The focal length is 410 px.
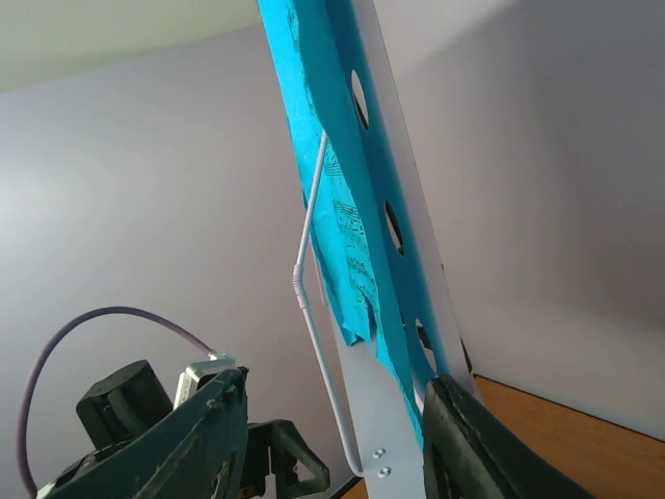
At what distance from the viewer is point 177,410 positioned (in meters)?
0.071

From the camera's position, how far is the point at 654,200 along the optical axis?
1.677 feet

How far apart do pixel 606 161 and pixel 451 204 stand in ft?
1.038

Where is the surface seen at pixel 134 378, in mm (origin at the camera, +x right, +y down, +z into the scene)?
(-183, 122, 375)

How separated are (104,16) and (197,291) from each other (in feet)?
1.613

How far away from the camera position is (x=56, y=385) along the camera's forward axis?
67.7 cm

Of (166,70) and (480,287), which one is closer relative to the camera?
(166,70)

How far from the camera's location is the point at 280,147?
0.850 metres

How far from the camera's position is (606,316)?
0.640m

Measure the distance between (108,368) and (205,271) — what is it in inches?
9.23

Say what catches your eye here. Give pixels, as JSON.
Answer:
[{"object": "thin wire page retainer", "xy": [301, 290]}, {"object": "pages", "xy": [347, 224]}]

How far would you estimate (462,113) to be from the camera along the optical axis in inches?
27.92

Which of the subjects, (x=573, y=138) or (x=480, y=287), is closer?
(x=573, y=138)

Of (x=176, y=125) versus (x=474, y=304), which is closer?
(x=176, y=125)

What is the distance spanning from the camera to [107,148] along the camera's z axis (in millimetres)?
718

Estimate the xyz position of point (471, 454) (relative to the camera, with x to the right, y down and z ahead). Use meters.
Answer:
(0.023, 0.034, 0.066)

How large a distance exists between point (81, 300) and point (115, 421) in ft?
1.326

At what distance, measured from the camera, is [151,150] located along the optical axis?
748mm
